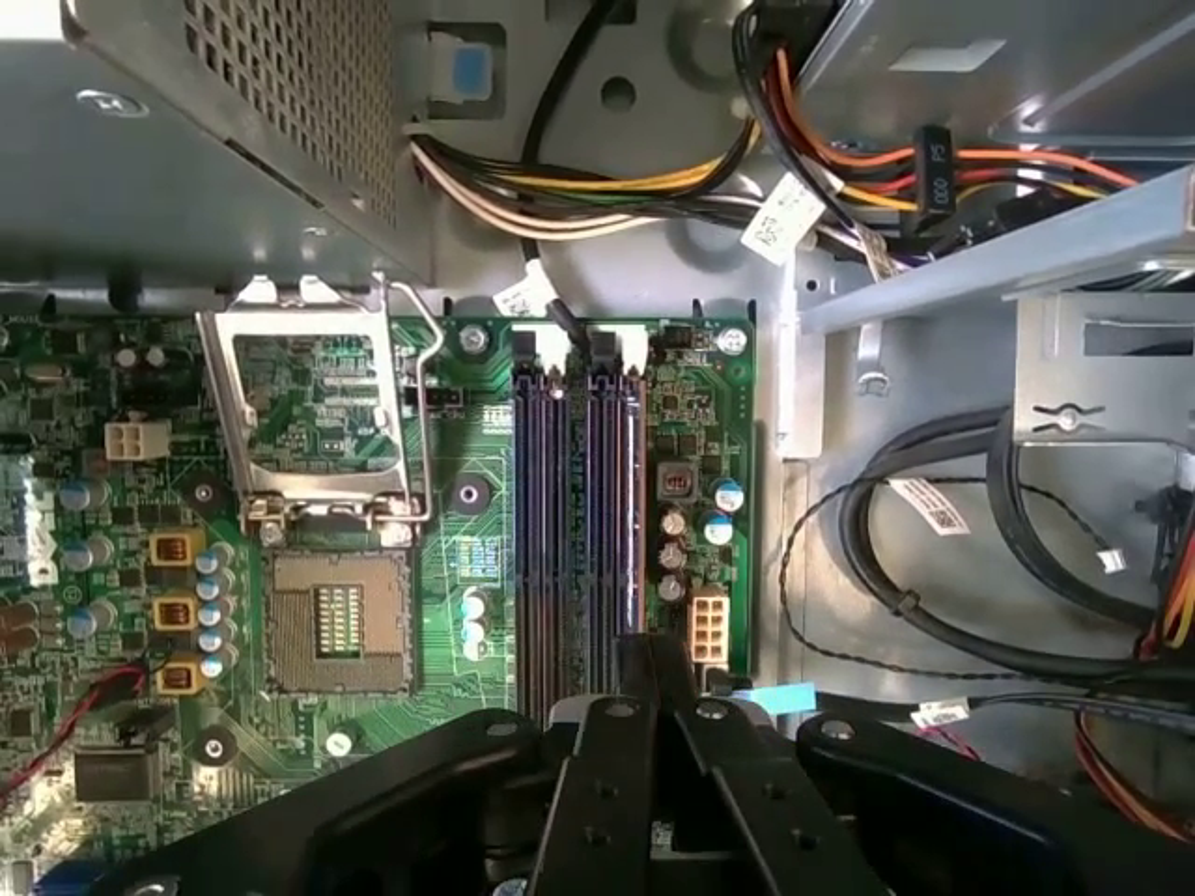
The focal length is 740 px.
With the gripper opened to 2 in, will the open processor socket seen at column 335, row 618 fit between the fingers?

yep

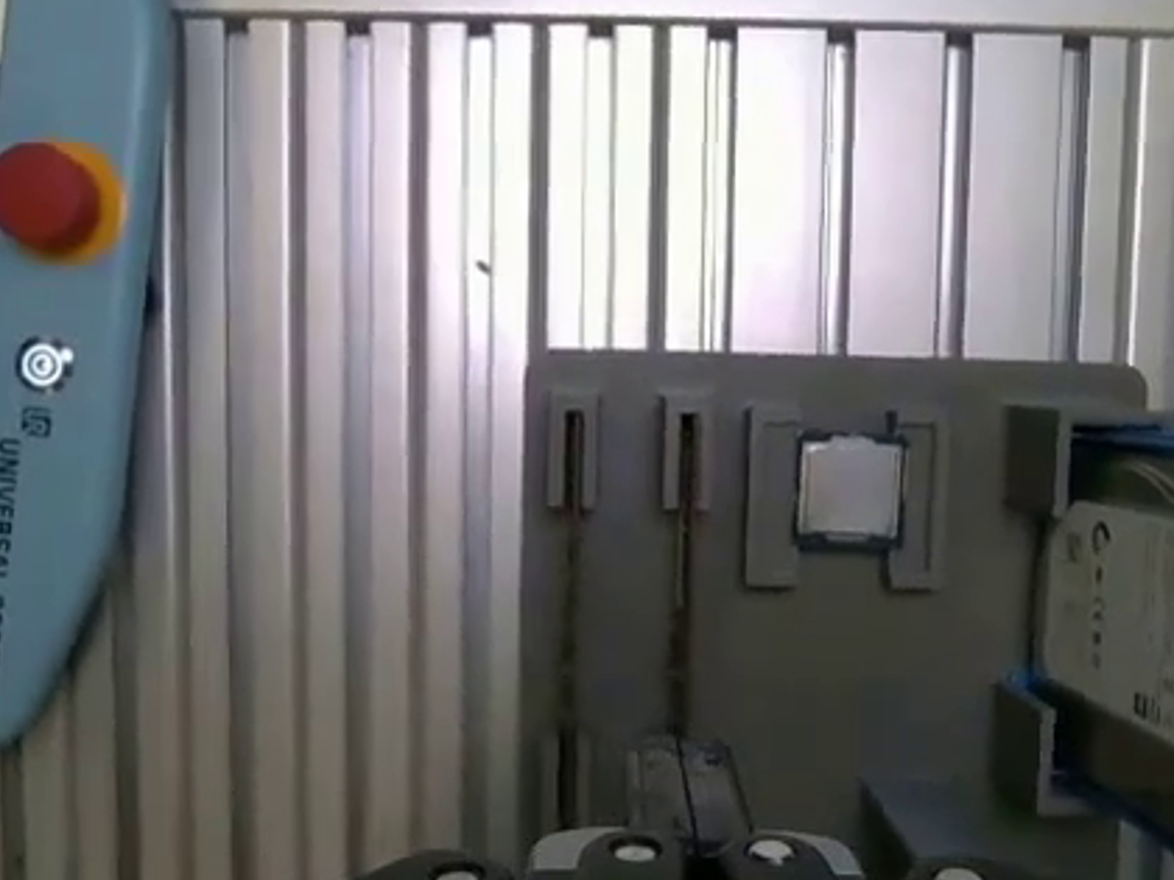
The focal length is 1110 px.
With the gripper opened to 0.8 in, will the square chip seen at column 851, row 490 fit between the fingers?

nope

